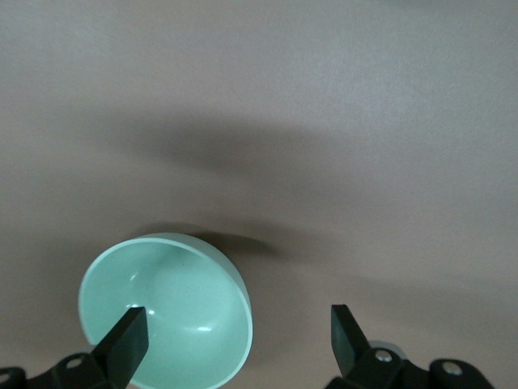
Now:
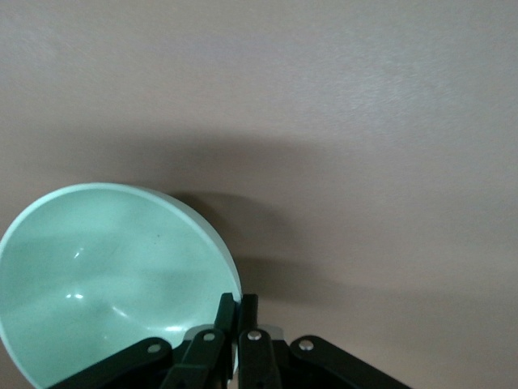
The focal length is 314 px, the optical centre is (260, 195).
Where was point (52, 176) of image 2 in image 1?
[110, 204]
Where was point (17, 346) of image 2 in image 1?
[91, 320]
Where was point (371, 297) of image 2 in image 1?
[333, 299]
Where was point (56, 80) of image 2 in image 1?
[116, 140]
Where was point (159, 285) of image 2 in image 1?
[183, 284]
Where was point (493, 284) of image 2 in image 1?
[420, 295]
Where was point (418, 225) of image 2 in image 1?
[367, 251]
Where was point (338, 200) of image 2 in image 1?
[311, 231]
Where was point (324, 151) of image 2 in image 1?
[302, 198]
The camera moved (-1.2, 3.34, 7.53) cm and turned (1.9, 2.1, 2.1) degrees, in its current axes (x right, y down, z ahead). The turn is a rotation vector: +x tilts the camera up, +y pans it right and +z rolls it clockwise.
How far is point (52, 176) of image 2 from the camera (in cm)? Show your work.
In image 1: (110, 204)
Lens distortion: small
Corrected for the turn = (110, 204) rotated by (-1.9, -2.1, -2.1) degrees = (96, 221)
Parallax in y = 221 - 176 = 45 px
Pixels from centre = 221 - 195 = 26 px
Depth = (focal length × move down - pixels from centre × move ahead) / parallax = (314 × 3.34 - 26 × 7.53) / 45 = (1048.76 - 195.78) / 45 = 852.98 / 45 = 19.0 cm
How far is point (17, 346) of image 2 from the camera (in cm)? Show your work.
In image 1: (91, 320)
Lens distortion: small
Corrected for the turn = (91, 320) rotated by (-1.9, -2.1, -2.1) degrees = (78, 342)
Parallax in x = 78 - 17 = 61 px
Pixels from centre = 78 - 260 = -182 px
Depth = (focal length × move right - pixels from centre × move ahead) / parallax = (314 × (-1.2) - (-182) × 7.53) / 61 = (-376.8 - (-1370.46)) / 61 = 993.66 / 61 = 16.3 cm
